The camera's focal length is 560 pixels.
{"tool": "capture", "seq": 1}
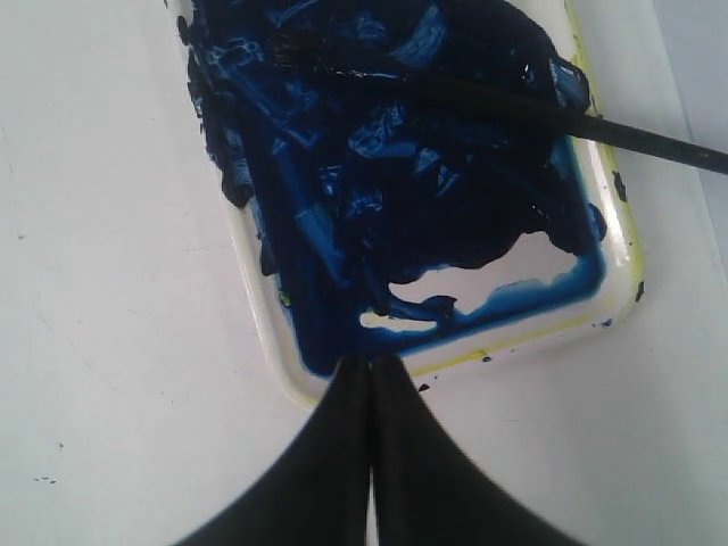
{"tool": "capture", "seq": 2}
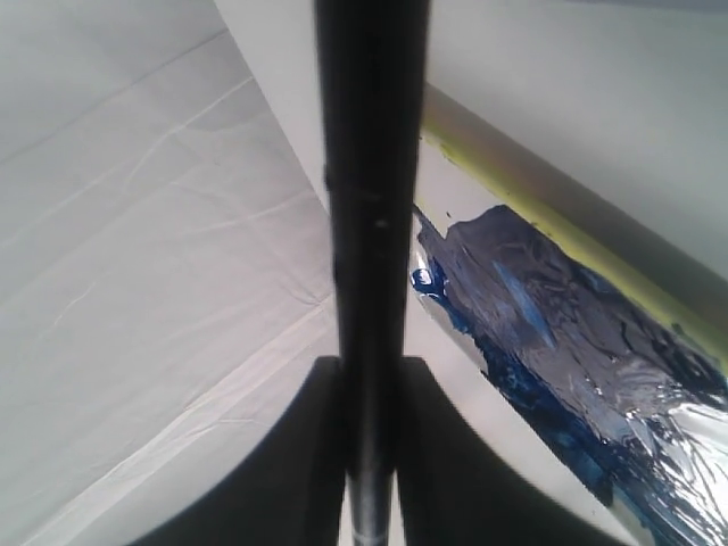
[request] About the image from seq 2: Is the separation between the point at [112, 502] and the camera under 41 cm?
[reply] no
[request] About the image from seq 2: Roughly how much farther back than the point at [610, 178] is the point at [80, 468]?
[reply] 57.4 cm
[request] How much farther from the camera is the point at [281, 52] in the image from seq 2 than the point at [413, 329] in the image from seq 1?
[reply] 7.1 cm
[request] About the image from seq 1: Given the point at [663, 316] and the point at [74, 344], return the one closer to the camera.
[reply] the point at [74, 344]
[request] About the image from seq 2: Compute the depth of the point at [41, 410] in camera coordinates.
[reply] 62.8 cm
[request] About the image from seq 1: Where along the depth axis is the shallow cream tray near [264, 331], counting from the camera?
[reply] 26.6 cm
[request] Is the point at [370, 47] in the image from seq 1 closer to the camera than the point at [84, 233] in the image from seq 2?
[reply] yes
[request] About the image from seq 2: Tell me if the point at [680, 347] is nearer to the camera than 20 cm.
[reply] yes
